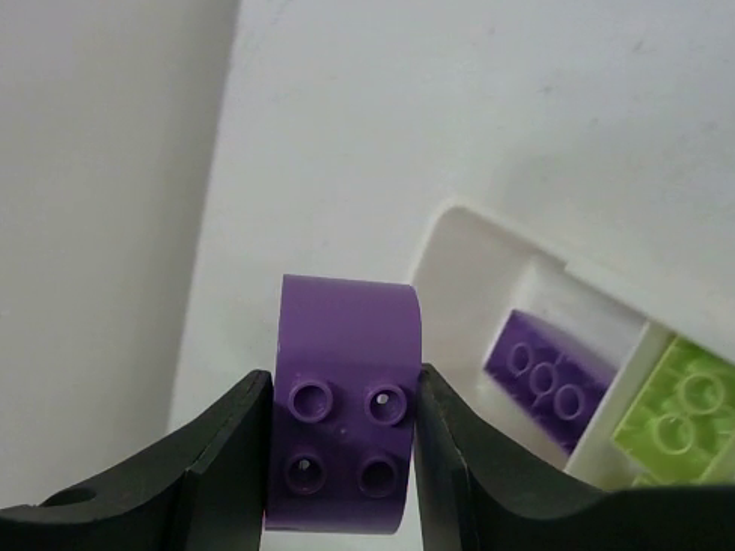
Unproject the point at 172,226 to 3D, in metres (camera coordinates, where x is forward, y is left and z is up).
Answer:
(0.677, 0.221, 0.055)

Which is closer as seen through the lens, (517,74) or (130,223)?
(517,74)

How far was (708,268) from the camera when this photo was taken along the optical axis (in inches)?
8.37

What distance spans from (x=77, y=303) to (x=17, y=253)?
7.6 centimetres

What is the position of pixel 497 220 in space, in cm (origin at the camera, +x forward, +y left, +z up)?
(21.7, -4.7, 2.0)

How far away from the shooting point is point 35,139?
1.929 feet

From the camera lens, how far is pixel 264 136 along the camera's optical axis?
1.727ft

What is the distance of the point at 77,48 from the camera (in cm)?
60.3

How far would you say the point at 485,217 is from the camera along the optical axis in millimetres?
221

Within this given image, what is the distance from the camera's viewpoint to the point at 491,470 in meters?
0.08

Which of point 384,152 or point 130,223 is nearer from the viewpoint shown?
point 384,152

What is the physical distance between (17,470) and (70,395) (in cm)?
9.1

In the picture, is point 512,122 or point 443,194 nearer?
point 512,122

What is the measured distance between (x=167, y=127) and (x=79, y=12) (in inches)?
5.33

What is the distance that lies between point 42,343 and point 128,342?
0.284 feet

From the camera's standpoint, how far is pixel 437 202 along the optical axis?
1.096 feet

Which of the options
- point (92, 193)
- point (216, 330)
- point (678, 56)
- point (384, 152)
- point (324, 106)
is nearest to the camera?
point (678, 56)

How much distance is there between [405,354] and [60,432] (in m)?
0.62

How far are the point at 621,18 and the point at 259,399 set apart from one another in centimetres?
23.2

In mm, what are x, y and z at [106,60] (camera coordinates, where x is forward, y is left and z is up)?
(620, 270, 222)

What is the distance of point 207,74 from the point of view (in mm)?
682

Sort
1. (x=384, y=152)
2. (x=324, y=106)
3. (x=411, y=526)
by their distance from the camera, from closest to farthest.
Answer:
(x=411, y=526) < (x=384, y=152) < (x=324, y=106)

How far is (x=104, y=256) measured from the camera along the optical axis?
2.087 feet
